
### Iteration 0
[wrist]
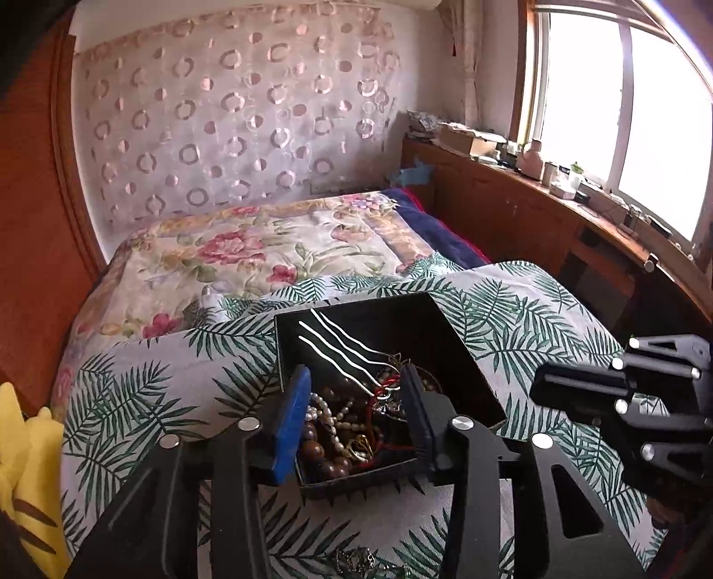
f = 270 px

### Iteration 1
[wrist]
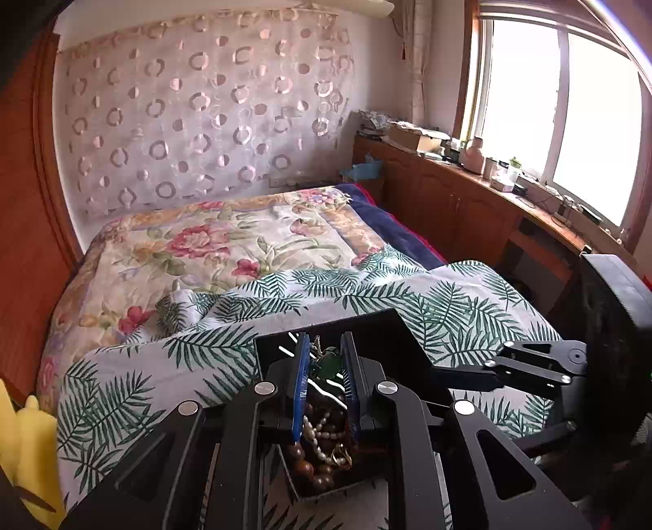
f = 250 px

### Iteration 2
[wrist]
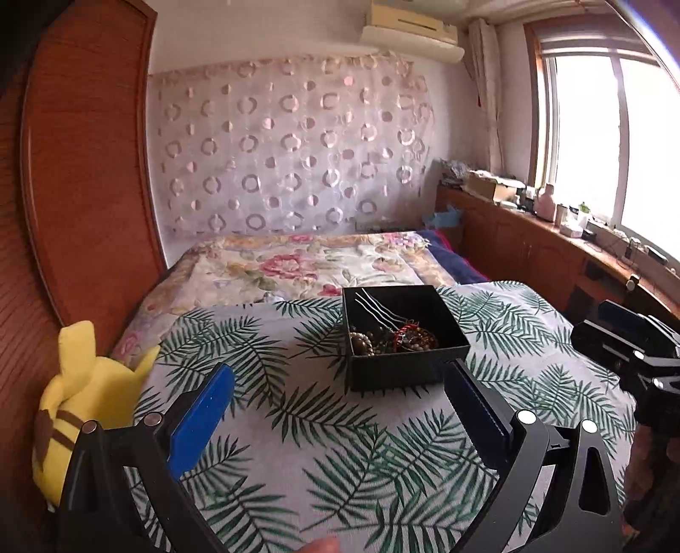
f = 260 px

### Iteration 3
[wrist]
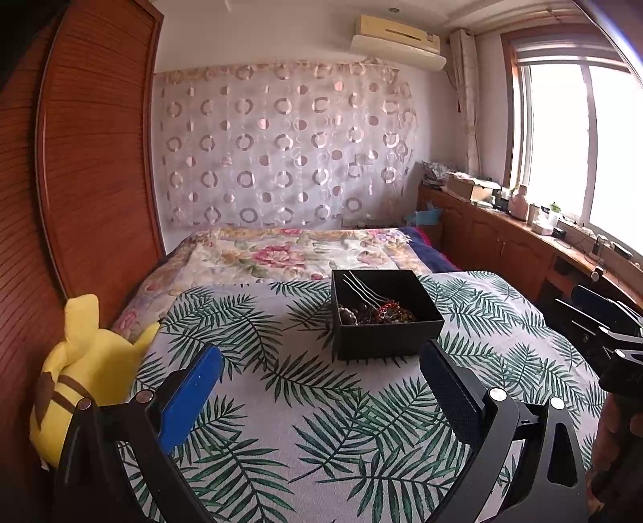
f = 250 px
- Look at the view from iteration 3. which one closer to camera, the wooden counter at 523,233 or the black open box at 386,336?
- The black open box
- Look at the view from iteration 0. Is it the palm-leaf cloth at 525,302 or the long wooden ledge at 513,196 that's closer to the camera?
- The palm-leaf cloth
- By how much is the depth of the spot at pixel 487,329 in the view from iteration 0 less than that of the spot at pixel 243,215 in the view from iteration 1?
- 808 millimetres
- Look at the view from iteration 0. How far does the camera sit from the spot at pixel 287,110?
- Approximately 1454 millimetres
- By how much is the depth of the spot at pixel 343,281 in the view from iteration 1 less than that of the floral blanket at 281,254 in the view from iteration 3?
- 534 millimetres
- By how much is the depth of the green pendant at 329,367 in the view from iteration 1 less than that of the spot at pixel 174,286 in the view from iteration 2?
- 780 millimetres
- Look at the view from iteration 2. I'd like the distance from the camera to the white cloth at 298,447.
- Approximately 208 millimetres
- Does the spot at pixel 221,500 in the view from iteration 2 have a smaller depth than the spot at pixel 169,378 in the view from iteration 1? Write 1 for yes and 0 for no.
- 1
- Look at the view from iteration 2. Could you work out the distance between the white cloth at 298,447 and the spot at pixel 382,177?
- Approximately 2114 millimetres
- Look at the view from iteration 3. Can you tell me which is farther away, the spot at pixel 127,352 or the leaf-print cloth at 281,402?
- The spot at pixel 127,352
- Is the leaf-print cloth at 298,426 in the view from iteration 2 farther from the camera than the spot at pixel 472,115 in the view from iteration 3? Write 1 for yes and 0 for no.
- 0
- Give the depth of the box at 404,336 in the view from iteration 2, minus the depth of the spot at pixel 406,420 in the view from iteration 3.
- 91 millimetres
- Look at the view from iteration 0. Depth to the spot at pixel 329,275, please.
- Approximately 779 millimetres
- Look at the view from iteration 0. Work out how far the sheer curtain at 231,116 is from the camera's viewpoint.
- Approximately 1330 millimetres
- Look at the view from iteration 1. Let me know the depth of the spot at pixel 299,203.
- Approximately 1203 millimetres
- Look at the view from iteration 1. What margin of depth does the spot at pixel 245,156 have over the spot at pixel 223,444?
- Approximately 1618 millimetres
